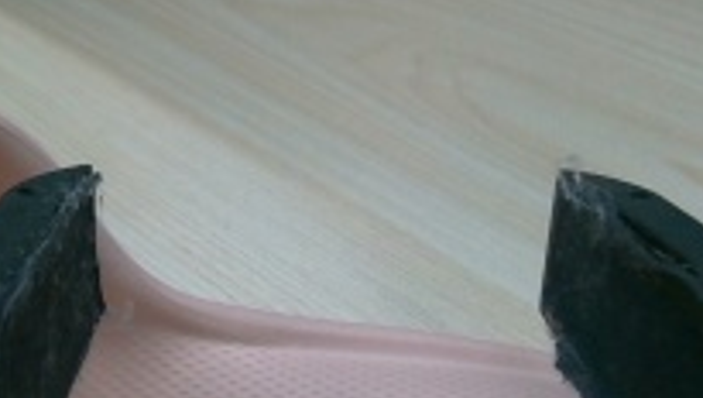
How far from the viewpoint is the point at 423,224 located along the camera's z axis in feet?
0.65

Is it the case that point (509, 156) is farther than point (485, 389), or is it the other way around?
point (509, 156)

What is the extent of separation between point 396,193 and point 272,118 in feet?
0.15

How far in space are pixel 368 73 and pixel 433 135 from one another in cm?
3.4

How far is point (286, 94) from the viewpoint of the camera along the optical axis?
231 mm

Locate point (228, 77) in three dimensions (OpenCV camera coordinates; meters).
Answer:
(-0.040, -0.039, 0.236)

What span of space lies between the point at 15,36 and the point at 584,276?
22.1 cm

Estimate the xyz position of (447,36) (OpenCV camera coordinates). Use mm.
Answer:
(32, -56, 258)

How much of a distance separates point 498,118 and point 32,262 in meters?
0.18

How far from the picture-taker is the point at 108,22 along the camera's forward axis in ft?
0.84

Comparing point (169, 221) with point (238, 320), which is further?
point (169, 221)

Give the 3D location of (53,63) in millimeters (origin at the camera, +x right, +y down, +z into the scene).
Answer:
(-99, -45, 237)

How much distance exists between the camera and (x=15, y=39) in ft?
0.81

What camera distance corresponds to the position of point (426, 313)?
177 millimetres

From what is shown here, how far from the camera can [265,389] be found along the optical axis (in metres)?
0.15

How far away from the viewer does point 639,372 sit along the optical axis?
8.5 centimetres

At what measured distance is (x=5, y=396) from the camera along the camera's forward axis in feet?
0.21

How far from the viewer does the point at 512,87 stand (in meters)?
0.24

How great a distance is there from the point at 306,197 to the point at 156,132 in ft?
0.17

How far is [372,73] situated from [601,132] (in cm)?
7.0

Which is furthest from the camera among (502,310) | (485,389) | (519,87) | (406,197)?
(519,87)

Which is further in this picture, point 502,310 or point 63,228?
point 502,310

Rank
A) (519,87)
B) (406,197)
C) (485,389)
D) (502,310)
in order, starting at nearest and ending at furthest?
1. (485,389)
2. (502,310)
3. (406,197)
4. (519,87)
